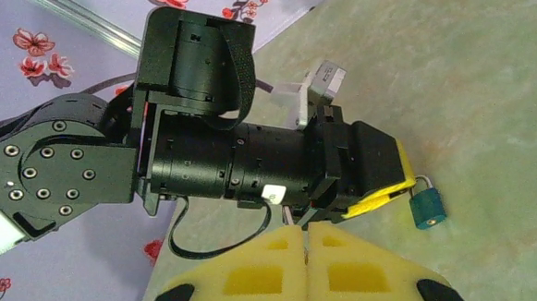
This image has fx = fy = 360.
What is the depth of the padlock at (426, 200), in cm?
28.8
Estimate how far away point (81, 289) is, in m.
0.665
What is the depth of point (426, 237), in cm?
27.7
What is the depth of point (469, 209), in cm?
26.2
